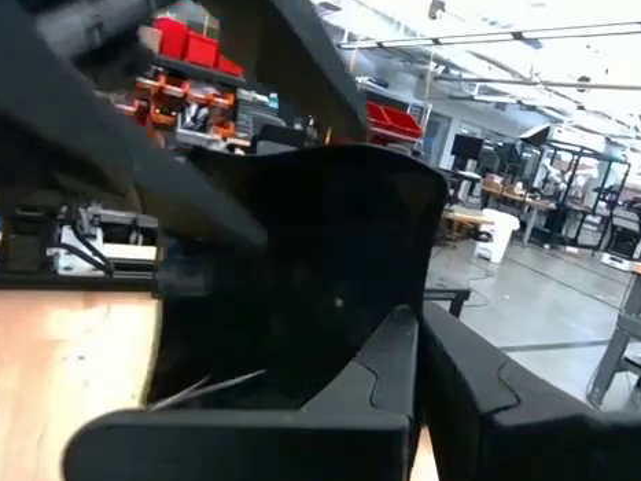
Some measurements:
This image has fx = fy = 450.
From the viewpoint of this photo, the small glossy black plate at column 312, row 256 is 5.0 inches away.
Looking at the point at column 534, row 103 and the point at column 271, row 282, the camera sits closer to the point at column 271, row 282.
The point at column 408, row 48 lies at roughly 190.9 inches from the camera.
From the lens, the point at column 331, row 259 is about 5.0 inches away.
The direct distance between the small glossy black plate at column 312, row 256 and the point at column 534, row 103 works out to 217.6 inches.
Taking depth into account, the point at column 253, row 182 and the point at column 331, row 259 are 1.3 inches apart.
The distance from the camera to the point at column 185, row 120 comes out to 82.5 inches.
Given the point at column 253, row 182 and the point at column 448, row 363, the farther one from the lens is the point at column 253, row 182.
